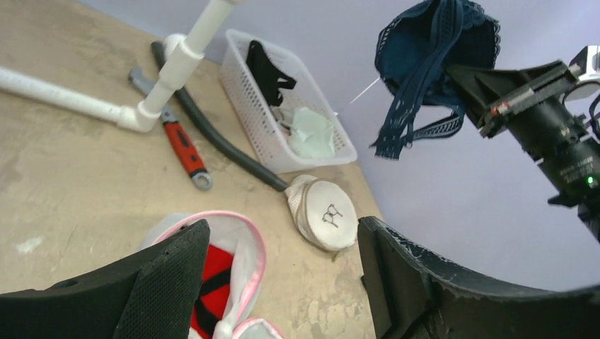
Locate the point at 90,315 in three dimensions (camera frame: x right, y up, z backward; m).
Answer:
(-0.047, -0.031, -0.066)

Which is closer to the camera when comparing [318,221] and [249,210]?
[249,210]

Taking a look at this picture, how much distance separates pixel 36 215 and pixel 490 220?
2.779 feet

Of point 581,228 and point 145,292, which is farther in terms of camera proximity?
point 581,228

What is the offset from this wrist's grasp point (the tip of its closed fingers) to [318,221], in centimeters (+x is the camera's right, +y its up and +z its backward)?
(3.5, -7.5, -47.3)

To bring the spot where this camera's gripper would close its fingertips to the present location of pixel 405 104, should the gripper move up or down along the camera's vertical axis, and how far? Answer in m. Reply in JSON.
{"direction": "up", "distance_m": 0.107}

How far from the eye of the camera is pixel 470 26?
1.133 ft

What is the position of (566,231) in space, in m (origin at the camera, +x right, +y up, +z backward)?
(0.551, -0.124, -0.632)

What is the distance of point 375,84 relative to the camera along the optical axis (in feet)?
3.342

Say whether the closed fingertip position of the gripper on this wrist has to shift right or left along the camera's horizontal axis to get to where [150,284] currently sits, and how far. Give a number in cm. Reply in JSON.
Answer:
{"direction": "left", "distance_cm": 3.9}

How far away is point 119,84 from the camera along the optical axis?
49.9 centimetres

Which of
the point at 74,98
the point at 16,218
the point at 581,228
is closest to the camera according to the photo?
the point at 16,218

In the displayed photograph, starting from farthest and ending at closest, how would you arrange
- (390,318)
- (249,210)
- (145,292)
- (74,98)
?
1. (249,210)
2. (74,98)
3. (390,318)
4. (145,292)

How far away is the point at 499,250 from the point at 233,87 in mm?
716

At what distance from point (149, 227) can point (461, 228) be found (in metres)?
0.713

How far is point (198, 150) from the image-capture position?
54.2cm

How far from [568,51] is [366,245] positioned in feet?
2.707

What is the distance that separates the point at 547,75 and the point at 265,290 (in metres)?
0.471

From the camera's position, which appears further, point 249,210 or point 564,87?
point 249,210

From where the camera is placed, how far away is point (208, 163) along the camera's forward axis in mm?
542

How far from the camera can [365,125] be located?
1020mm

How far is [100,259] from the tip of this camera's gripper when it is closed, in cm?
31.2

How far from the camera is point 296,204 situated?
60.8 cm

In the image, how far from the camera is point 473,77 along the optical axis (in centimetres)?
37.3

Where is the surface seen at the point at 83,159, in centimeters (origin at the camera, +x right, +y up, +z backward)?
(-28.9, 1.6, -39.4)

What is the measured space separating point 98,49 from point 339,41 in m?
0.565

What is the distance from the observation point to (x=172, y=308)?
0.347 ft
